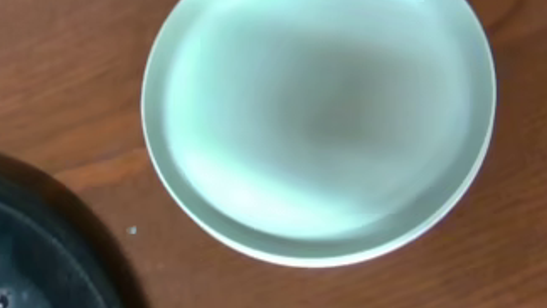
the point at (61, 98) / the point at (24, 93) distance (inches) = 1.2
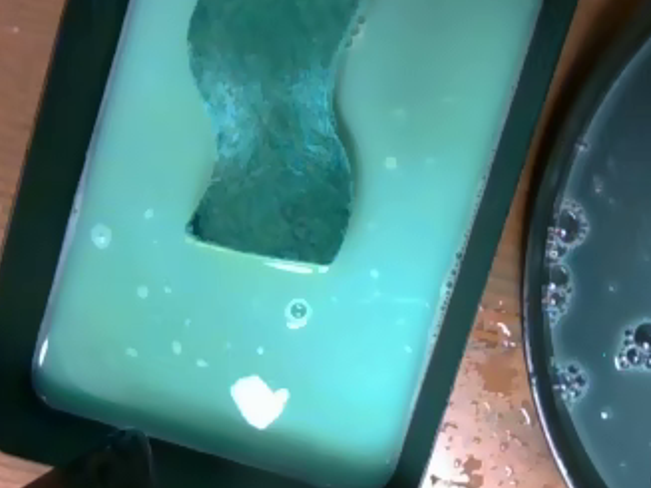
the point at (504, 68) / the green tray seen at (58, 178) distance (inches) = 7.7
